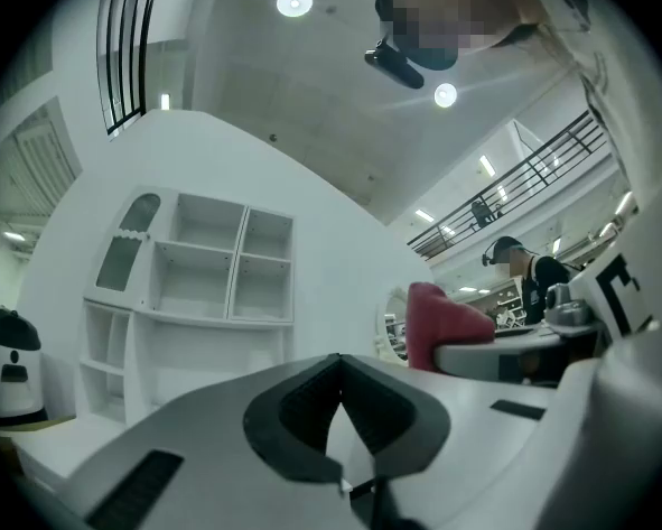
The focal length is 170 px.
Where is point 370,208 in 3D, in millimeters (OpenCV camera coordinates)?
(1336, -1938, 5566)

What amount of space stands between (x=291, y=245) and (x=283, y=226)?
20.7 cm

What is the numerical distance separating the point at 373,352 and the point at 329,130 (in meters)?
4.721

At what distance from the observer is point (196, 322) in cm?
58.3

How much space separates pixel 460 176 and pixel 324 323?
18.974 ft

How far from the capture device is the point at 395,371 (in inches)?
2.93

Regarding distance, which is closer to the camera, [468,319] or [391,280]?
[468,319]

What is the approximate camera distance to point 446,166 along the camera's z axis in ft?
13.203

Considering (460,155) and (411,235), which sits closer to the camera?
(460,155)

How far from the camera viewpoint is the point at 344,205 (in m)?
1.737

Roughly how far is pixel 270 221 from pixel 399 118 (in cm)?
445.5

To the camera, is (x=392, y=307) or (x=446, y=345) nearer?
(x=446, y=345)

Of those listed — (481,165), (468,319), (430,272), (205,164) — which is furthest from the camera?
(481,165)

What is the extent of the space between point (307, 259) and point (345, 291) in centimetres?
36.7

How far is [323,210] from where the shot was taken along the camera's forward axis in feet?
5.032

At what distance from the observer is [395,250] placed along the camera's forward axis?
1.832 metres

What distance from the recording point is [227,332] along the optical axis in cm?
77.3

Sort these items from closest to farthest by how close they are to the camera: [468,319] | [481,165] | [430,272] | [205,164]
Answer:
[468,319]
[205,164]
[430,272]
[481,165]

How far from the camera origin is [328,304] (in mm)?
1119

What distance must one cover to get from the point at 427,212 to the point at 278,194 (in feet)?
17.924

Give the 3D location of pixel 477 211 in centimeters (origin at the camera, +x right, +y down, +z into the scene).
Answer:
(348.0, -132.2, 315.3)

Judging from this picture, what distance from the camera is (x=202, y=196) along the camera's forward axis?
0.756 metres

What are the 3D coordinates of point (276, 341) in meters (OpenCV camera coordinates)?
(-0.309, 0.424, 0.870)
